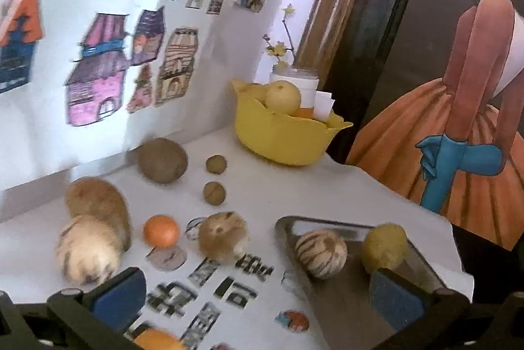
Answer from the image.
Query: Test: the brown kiwi at pixel x=163, y=161 width greater than 30 millimetres?
Result: Yes
Query: 30 millimetres: is the striped melon at pixel x=321, y=253 wider than that?
Result: Yes
Query: Hey, which is nearer the camera, the yellow pear at pixel x=385, y=248 or the brown pear at pixel x=99, y=208?
Result: The brown pear
Query: Ranking the metal tray at pixel x=350, y=312 and the yellow bowl at pixel x=283, y=137 by distance from the camera, which comes out farther?
Result: The yellow bowl
